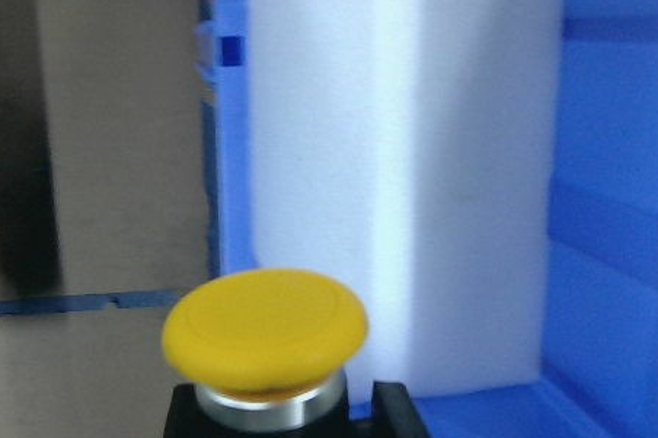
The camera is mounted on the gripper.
[request] How far is the yellow button from me, looking through this camera in centimeters?
[reply] 14.3 cm.
[request] Could you tell me the width of the yellow button in centimeters?
[reply] 4.4 cm.
